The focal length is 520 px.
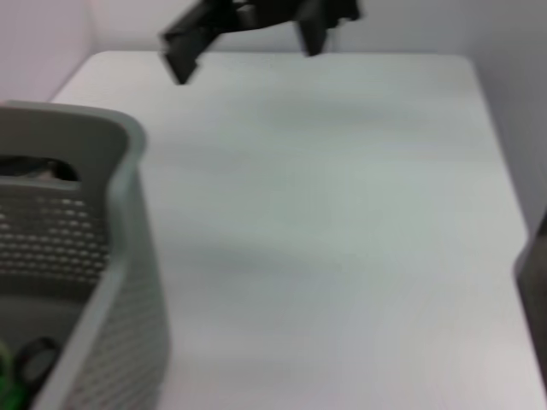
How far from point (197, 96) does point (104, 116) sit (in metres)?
0.40

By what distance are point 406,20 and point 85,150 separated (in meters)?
0.54

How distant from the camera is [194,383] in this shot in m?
0.39

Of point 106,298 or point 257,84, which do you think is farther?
point 257,84

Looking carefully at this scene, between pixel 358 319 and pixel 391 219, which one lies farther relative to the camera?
pixel 391 219

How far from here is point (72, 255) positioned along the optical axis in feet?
1.33

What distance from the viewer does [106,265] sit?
1.325 ft

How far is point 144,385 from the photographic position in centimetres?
33.6

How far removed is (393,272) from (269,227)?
12.5 cm

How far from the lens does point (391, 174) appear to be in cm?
56.2

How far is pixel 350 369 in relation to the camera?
1.283 feet

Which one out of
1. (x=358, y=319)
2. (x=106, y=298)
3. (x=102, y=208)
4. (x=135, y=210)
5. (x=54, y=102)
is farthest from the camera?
(x=54, y=102)

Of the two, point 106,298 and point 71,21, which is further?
point 71,21

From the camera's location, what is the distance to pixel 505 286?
44.5 cm

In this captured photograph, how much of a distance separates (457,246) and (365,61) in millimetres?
371

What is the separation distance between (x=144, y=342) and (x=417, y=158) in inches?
14.84

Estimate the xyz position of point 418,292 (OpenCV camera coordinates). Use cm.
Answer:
(12.7, 7.1, 44.2)

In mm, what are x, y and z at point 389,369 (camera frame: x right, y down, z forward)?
(90, 120, 390)

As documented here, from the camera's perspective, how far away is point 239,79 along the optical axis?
73.3 cm

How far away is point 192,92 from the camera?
28.02 inches

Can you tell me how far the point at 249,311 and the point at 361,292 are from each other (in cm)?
9.7

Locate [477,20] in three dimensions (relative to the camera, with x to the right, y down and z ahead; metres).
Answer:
(0.278, -0.250, 0.701)

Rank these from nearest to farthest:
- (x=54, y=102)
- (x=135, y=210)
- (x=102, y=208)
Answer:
(x=135, y=210), (x=102, y=208), (x=54, y=102)
